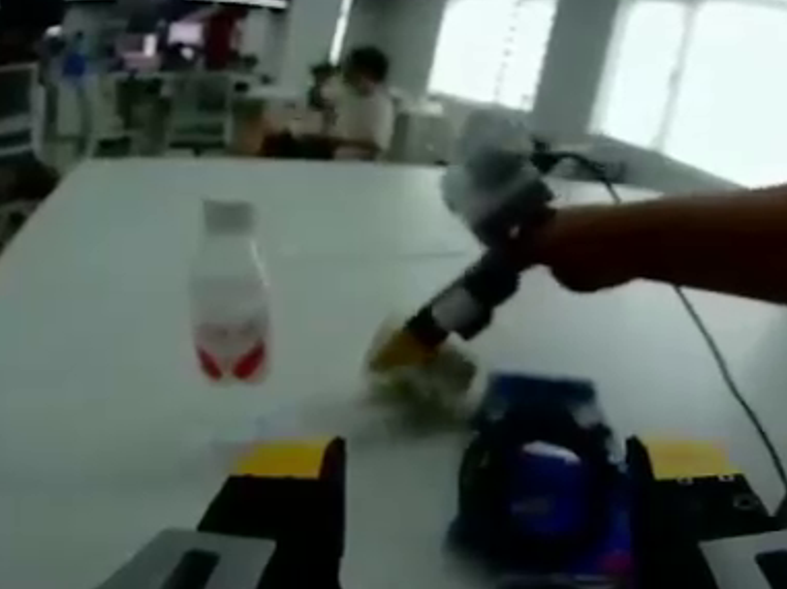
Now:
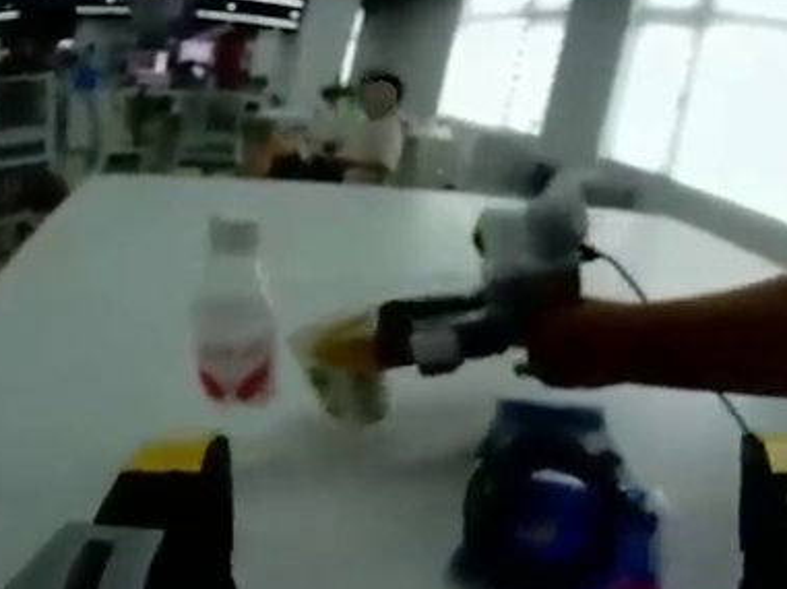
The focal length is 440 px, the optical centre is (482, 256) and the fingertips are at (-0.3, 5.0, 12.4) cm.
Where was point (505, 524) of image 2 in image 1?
[500, 498]
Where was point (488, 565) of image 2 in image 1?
[484, 538]
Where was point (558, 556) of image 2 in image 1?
[553, 530]
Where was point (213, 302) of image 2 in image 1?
[209, 283]
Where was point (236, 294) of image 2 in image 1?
[231, 274]
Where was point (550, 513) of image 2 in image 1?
[544, 487]
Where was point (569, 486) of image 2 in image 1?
[562, 459]
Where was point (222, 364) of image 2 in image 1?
[218, 344]
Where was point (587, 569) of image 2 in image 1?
[581, 542]
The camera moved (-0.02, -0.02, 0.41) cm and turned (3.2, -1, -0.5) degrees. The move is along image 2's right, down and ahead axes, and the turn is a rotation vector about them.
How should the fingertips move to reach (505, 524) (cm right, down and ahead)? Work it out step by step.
In image 1: (500, 498)
Lens distortion: too large to triangulate
Depth ≈ 22.0 cm
Right of the camera ≈ 1.3 cm
Down from the camera ≈ 15.6 cm
From the fingertips = (right, down, depth) − fingertips = (1.3, 15.6, 22.0) − (-0.3, 5.0, 12.4) = (1.6, 10.6, 9.6) cm
Between the fingers? no
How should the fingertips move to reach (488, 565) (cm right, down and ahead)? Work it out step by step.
In image 1: (484, 538)
Lens distortion: too large to triangulate
Depth ≈ 20.3 cm
Right of the camera ≈ 0.3 cm
Down from the camera ≈ 17.4 cm
From the fingertips = (right, down, depth) − fingertips = (0.3, 17.4, 20.3) − (-0.3, 5.0, 12.4) = (0.6, 12.4, 7.9) cm
Between the fingers? no
